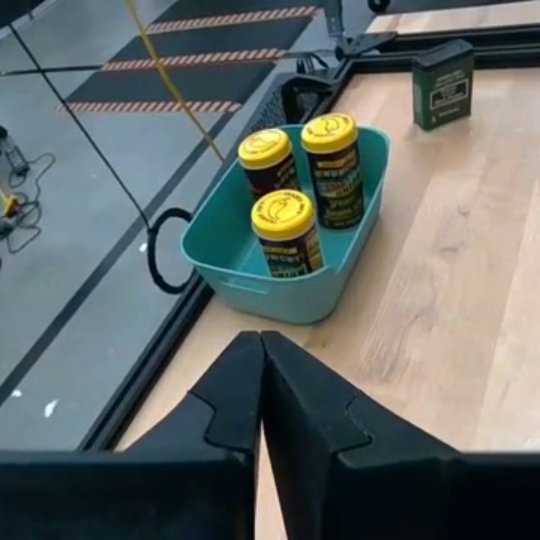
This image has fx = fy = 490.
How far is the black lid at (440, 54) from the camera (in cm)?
50.7
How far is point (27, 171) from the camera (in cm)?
275.2
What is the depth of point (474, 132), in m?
0.538
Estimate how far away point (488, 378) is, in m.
0.354
